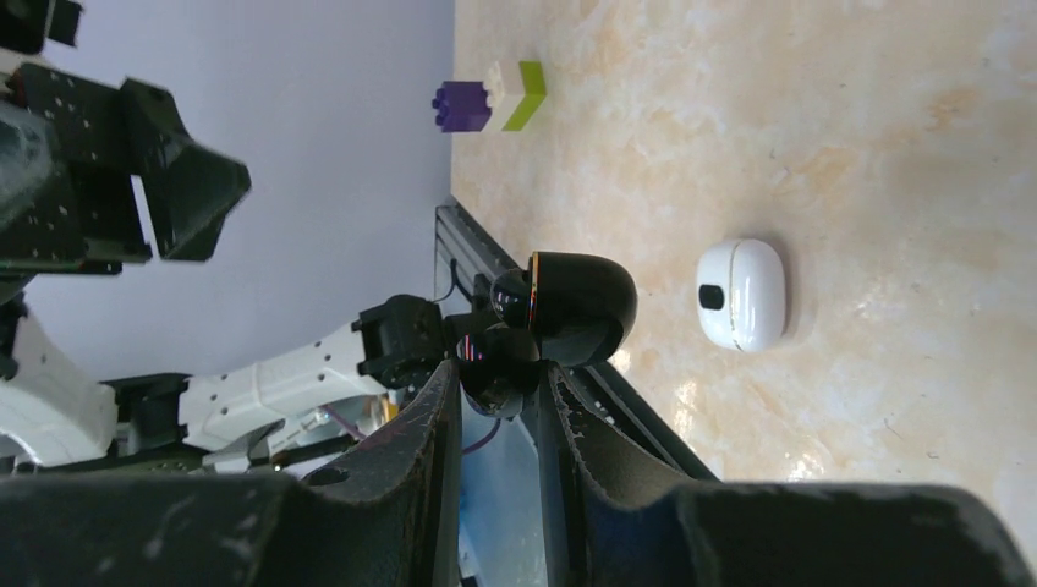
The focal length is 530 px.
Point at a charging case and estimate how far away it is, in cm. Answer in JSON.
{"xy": [740, 280], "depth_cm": 23.9}
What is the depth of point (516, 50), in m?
0.489
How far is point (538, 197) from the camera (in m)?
0.480
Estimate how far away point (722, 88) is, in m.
0.266
